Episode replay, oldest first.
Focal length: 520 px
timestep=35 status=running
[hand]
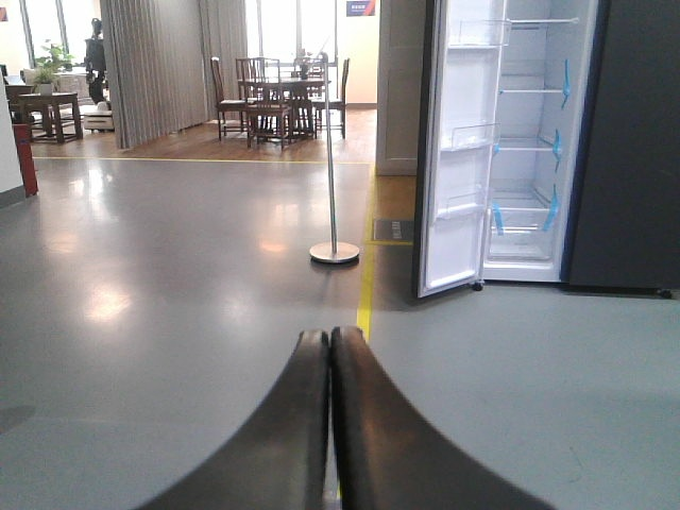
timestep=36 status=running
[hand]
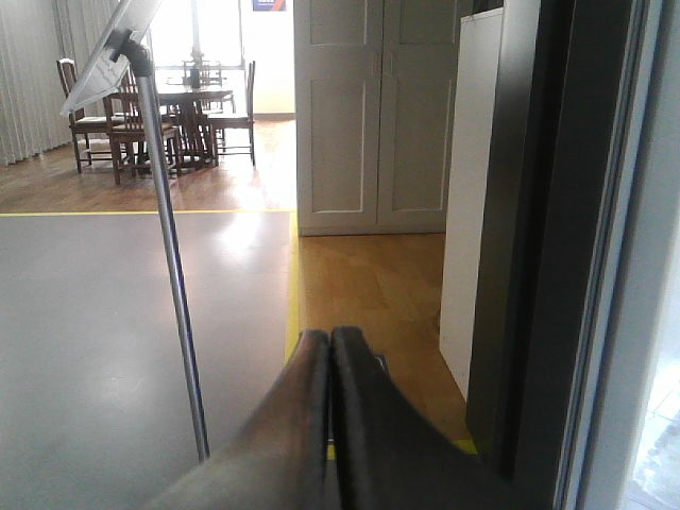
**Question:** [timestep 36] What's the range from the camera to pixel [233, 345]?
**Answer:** 2.10 m

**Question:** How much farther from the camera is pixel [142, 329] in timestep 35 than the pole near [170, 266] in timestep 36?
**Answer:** 1.19 m

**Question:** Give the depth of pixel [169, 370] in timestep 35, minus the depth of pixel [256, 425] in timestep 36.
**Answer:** 1.82 m

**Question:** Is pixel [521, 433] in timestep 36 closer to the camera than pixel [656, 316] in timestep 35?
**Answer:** Yes

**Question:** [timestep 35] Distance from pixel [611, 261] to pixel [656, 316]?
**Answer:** 0.30 m

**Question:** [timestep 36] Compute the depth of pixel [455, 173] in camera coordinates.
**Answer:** 1.75 m

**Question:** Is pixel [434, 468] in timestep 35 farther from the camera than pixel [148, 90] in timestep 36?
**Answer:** No

